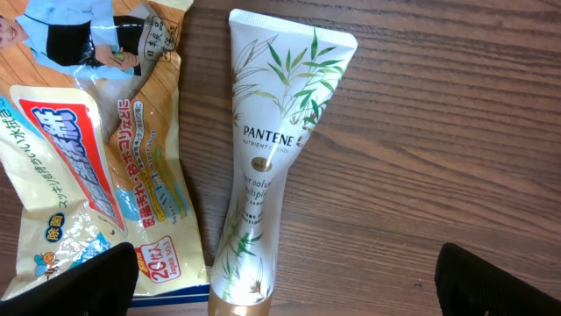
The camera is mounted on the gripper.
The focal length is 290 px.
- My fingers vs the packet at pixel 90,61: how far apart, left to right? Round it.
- left 0.09 meters
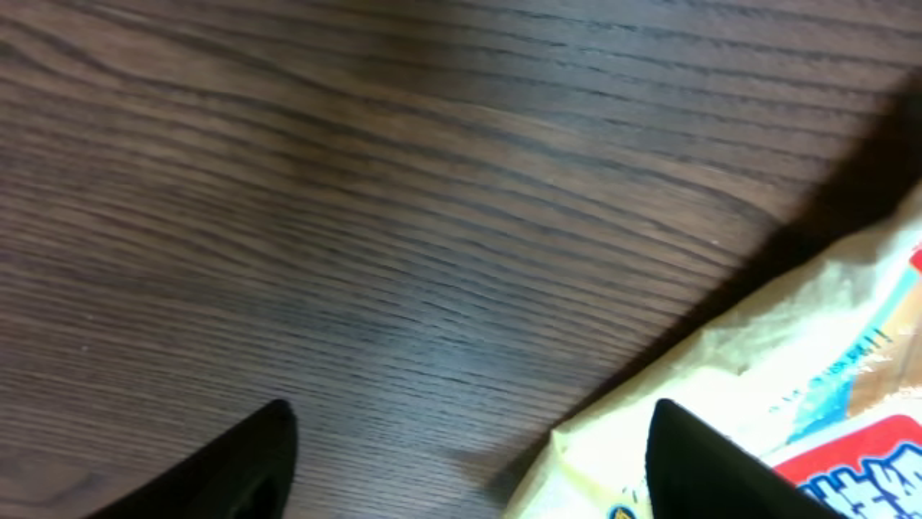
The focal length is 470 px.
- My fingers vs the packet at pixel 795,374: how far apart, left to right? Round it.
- right 0.10 meters
